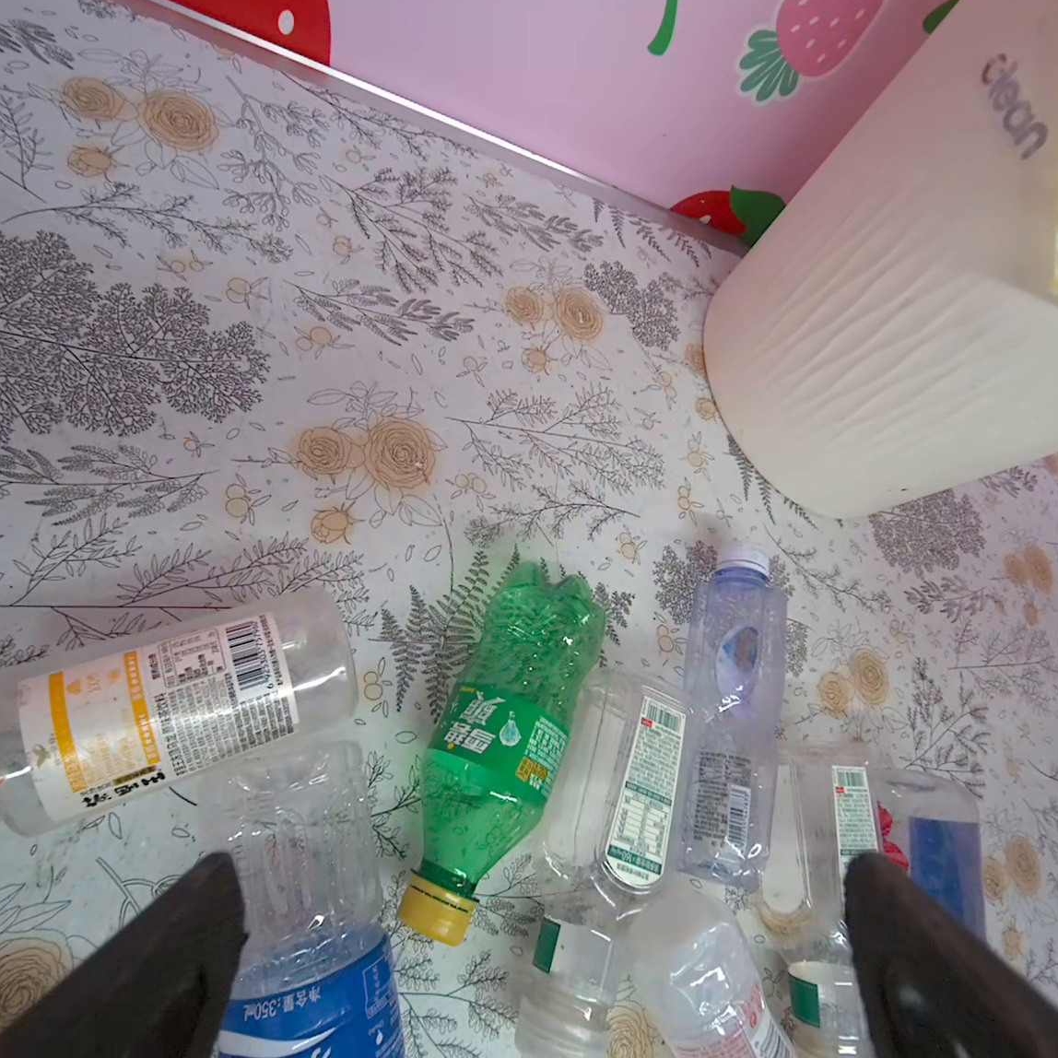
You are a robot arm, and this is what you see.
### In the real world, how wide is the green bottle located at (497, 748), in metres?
about 0.057 metres

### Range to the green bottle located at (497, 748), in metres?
about 0.268 metres

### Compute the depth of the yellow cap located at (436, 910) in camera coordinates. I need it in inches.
about 10.1 inches

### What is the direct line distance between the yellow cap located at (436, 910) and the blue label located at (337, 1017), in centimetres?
about 4.9 centimetres

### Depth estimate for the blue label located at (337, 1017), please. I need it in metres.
about 0.217 metres

